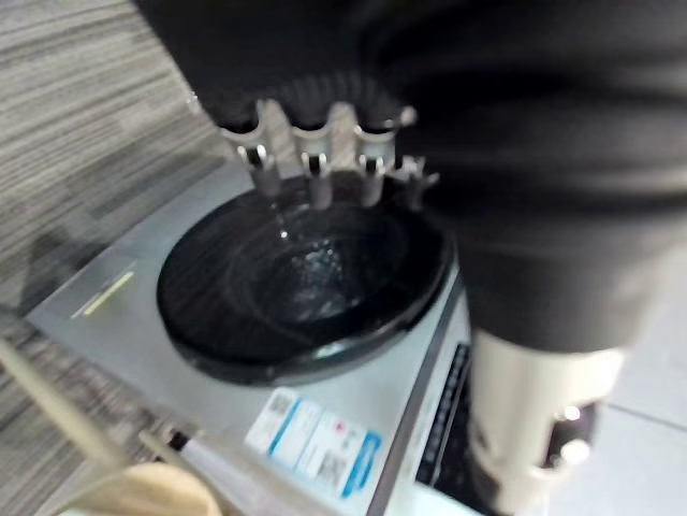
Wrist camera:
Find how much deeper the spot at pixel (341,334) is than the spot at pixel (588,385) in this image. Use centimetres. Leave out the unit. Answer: 29.2
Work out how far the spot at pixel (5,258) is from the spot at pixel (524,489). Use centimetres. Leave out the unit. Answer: 73.3
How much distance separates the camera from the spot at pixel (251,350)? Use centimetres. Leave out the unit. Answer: 36.8
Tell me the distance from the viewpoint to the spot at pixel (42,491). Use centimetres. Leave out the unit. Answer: 61.8
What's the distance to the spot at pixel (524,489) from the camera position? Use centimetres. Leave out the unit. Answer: 9.7
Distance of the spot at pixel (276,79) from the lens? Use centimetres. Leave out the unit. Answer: 8.3
